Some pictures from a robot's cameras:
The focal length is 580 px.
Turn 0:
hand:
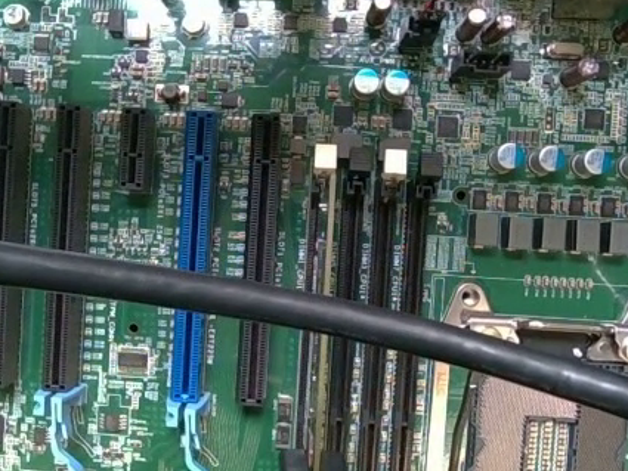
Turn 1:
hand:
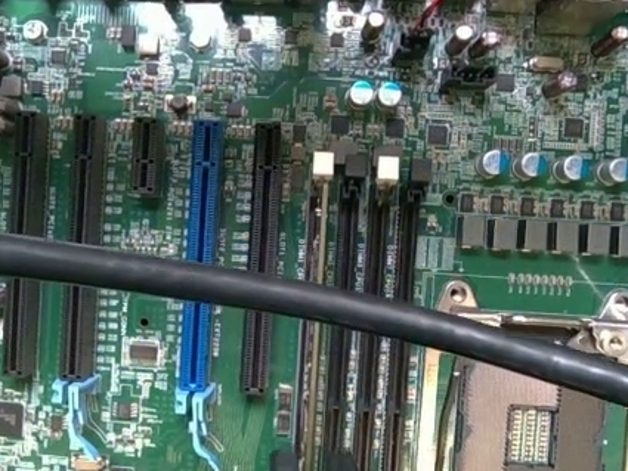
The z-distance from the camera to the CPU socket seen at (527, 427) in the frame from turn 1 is 20 centimetres.
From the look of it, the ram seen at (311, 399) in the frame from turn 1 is 20 centimetres from the camera.
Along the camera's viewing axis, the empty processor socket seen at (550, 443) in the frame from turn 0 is 19 centimetres out.
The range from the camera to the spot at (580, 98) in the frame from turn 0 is 19 centimetres.
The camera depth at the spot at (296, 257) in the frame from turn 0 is 19 centimetres.
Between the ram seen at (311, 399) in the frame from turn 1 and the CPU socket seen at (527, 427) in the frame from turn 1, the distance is 8 centimetres.
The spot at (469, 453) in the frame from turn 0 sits 19 centimetres from the camera.
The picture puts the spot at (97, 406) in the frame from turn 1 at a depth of 20 centimetres.
